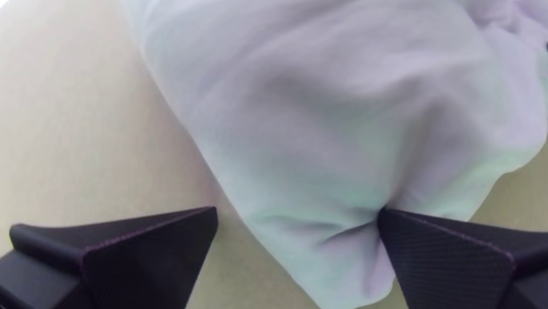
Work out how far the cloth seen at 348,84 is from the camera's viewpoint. About 3.1in.
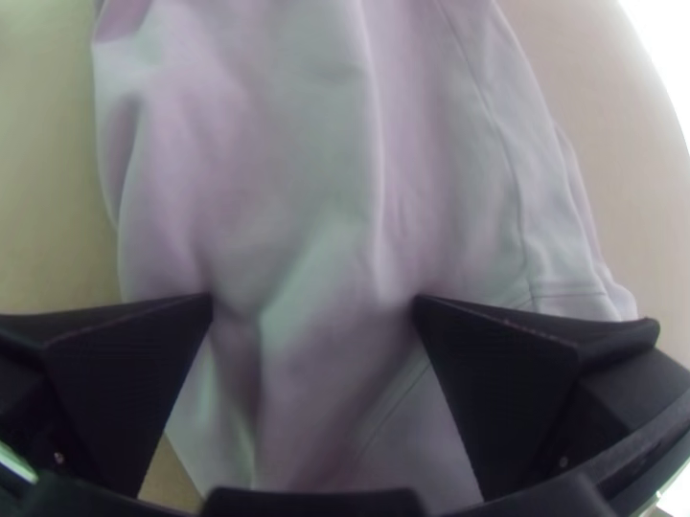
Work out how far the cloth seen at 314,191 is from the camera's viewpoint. About 3.8in.
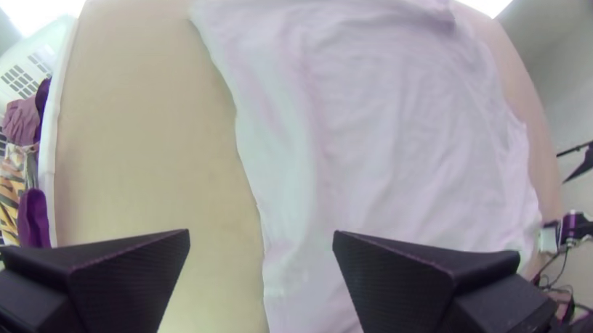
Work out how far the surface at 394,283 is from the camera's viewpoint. About 2.7in.
